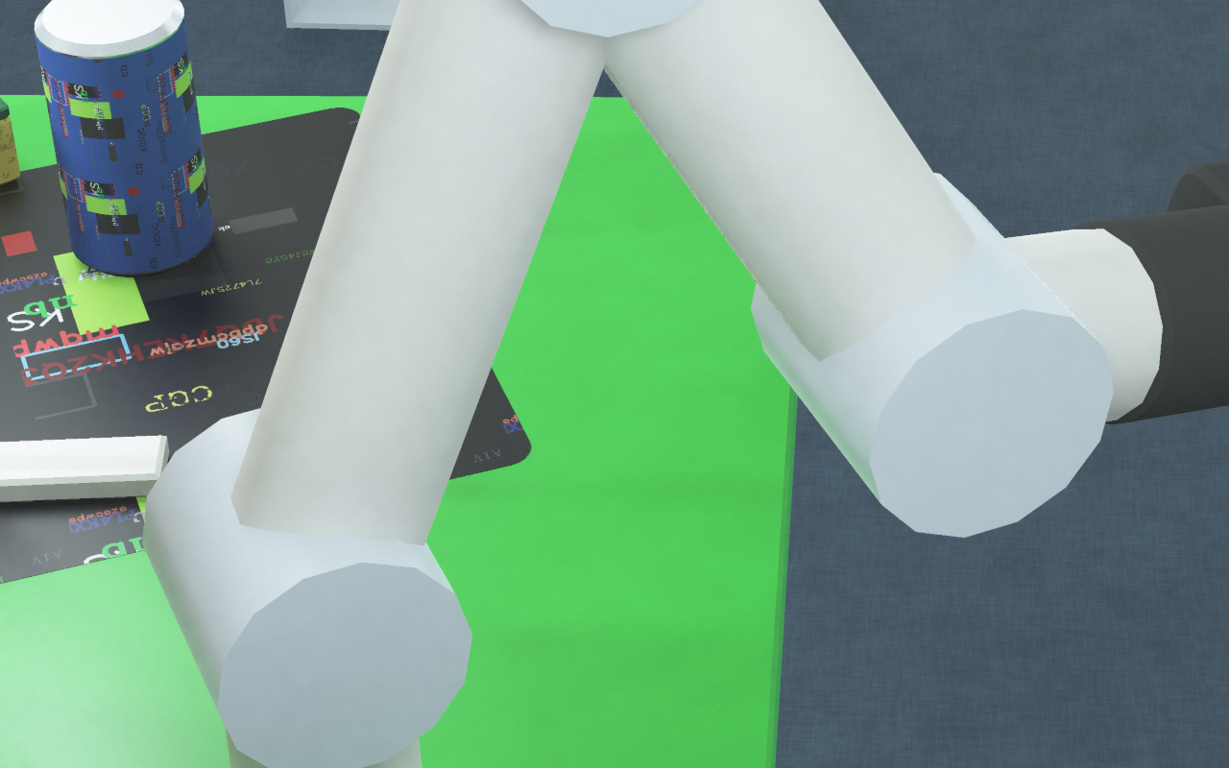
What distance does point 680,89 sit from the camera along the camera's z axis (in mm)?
952

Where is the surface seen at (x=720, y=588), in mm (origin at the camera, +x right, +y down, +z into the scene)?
(42, 81, 1294)

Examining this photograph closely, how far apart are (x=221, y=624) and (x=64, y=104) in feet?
1.619

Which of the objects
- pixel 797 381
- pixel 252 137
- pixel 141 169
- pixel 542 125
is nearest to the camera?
pixel 542 125

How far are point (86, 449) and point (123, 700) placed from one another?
149 millimetres

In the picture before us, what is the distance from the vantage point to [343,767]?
1040 mm

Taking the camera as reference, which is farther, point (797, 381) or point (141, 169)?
point (141, 169)

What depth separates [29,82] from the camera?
336.1 cm

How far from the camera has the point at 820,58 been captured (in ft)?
3.159

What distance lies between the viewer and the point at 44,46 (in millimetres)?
1431

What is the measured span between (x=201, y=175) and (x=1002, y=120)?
6.000 feet

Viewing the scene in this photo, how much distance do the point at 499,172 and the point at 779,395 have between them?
0.459 m

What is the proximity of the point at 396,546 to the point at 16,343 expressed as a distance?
487 mm

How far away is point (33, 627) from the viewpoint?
1293 mm

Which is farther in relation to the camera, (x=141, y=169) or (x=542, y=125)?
(x=141, y=169)

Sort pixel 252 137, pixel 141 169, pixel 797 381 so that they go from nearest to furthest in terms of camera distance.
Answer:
1. pixel 797 381
2. pixel 141 169
3. pixel 252 137

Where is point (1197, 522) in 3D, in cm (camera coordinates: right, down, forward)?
(47.9, 11.4, 269.2)

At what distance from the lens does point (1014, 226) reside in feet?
10.047

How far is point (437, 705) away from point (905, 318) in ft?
0.641

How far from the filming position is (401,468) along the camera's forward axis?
1.001m

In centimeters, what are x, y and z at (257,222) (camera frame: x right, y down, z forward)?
(-16.6, -7.5, 152.5)

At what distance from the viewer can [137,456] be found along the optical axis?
1.361 meters
